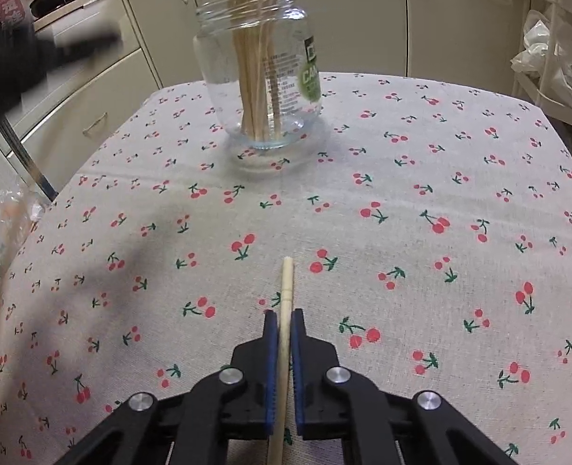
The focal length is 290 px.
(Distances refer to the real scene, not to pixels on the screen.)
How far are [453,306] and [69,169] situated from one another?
1.27m

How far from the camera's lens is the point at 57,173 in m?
0.86

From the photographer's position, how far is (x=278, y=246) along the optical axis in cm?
15.7

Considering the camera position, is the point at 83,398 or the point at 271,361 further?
the point at 83,398

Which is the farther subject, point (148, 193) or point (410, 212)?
point (148, 193)

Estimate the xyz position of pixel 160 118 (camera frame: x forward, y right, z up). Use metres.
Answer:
(0.297, -0.146, 0.135)

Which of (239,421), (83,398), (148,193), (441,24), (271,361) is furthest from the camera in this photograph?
(441,24)

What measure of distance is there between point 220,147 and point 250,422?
215 mm

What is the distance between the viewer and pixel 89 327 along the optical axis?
141 millimetres

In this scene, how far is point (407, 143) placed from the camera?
0.644 ft

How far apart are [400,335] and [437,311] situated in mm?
22

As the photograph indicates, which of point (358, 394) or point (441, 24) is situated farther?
point (441, 24)

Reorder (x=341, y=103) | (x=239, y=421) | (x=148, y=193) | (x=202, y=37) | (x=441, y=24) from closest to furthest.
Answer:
(x=239, y=421) < (x=202, y=37) < (x=148, y=193) < (x=341, y=103) < (x=441, y=24)

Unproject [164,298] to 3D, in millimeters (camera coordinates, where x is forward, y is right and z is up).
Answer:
(148, -68, -36)

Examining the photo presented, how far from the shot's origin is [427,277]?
12.9cm

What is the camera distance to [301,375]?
76 millimetres

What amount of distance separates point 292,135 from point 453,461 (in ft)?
0.69

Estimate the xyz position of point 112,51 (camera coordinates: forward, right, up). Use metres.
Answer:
(0.117, -0.097, 0.104)

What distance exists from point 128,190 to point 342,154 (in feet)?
0.58

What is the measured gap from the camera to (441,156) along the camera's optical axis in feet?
0.60

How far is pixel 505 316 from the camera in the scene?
0.346 feet

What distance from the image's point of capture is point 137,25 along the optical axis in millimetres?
940

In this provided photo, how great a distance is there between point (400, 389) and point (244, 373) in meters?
0.07
